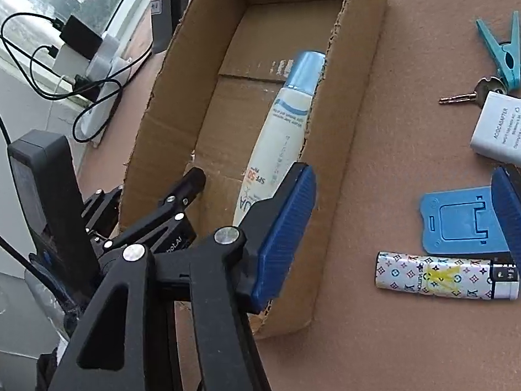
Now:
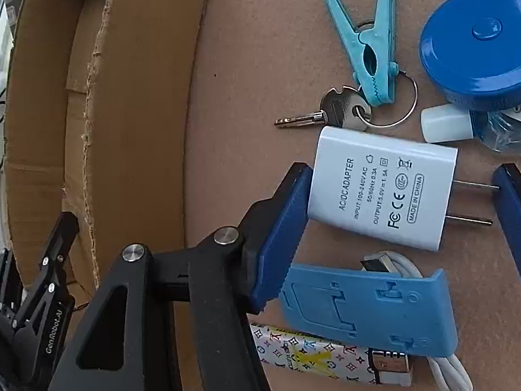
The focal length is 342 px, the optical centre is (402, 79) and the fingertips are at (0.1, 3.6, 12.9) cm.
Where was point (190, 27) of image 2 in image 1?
[376, 35]
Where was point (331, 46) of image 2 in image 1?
[480, 56]
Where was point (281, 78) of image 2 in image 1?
[443, 73]
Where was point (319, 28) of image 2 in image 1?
[471, 45]
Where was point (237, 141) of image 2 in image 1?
[406, 112]
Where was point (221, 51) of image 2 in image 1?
[397, 55]
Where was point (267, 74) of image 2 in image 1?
[434, 71]
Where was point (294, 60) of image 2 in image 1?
[454, 63]
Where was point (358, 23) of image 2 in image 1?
[500, 42]
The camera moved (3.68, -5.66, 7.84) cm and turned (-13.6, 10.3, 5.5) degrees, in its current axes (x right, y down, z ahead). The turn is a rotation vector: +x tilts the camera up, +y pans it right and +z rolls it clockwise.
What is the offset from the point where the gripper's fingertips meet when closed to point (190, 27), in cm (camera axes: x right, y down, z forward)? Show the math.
In image 1: (376, 35)
Lens distortion: too large to triangulate
Depth ≈ 14.0 cm
Right of the camera ≈ -10.2 cm
Down from the camera ≈ -2.5 cm
Offset = (right, down, depth) - fingertips = (-10.2, -2.5, 14.0) - (0.1, 3.6, 12.9) = (-10.3, -6.1, 1.1) cm
Between the fingers? no
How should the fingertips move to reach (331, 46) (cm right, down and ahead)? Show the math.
In image 1: (480, 56)
Lens distortion: small
With the camera's turn undone = (480, 56) rotated by (13.6, -10.3, -5.5) degrees = (413, -32)
Parallax in x = 413 - 331 = 82 px
Pixels from centre = 413 - 402 = 11 px
Depth = (focal length × move right - pixels from centre × move ahead) / parallax = (342 × 3.68 - 11 × 7.84) / 82 = (1258.56 - 86.24) / 82 = 1172.32 / 82 = 14.3 cm
Right of the camera = (x - centre x) × depth / focal length = (331 - 402) × 14.3 / 342 = -3.0 cm
Down from the camera = (y - centre y) × depth / focal length = (46 - 79) × 14.3 / 342 = -1.4 cm
Offset = (right, down, depth) - fingertips = (-3.0, -1.4, 14.3) - (0.1, 3.6, 12.9) = (-3.1, -5.0, 1.4) cm
Between the fingers? no
